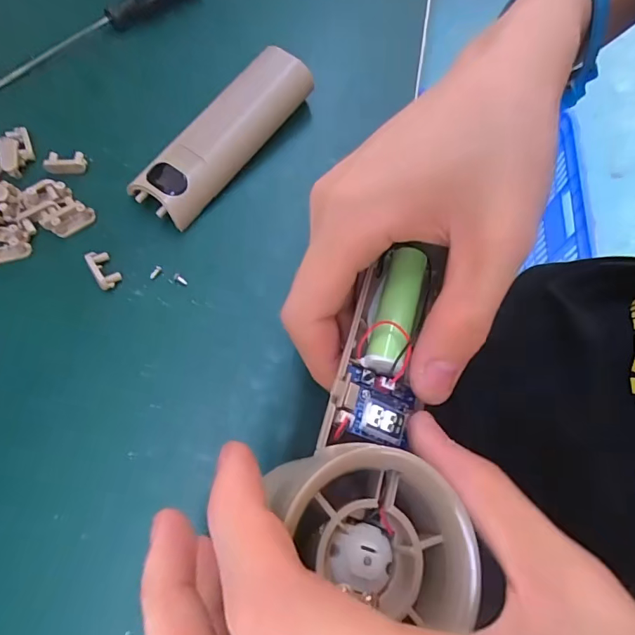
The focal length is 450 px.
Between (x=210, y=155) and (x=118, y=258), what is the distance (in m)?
0.064

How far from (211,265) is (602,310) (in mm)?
268

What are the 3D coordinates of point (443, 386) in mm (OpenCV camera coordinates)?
(44, 24, 154)

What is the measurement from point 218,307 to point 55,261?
78mm

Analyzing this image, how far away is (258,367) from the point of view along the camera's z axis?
193 mm

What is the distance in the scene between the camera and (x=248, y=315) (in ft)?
0.661

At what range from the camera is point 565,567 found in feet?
0.374

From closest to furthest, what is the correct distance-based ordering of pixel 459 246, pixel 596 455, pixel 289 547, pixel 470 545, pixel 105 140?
pixel 289 547, pixel 470 545, pixel 459 246, pixel 105 140, pixel 596 455

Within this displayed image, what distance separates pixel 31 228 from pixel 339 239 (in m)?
0.151

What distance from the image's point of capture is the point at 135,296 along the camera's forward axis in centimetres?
20.0

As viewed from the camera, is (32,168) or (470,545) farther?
(32,168)

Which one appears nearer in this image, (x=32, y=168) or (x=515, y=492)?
(x=515, y=492)

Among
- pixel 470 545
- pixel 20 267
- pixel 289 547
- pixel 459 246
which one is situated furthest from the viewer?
pixel 20 267

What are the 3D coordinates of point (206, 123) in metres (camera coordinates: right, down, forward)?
(-0.053, -0.092, 0.212)

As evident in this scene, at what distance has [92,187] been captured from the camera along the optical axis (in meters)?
0.218

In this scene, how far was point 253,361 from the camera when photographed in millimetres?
194

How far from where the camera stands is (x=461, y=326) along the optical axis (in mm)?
147

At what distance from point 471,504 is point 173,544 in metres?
0.083

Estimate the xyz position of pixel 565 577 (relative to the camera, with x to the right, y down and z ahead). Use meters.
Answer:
(0.062, 0.065, 0.112)

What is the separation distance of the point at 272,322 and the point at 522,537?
124 millimetres

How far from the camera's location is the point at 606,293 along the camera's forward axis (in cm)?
32.6

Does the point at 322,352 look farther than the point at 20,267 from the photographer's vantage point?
No

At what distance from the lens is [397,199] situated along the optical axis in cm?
13.9
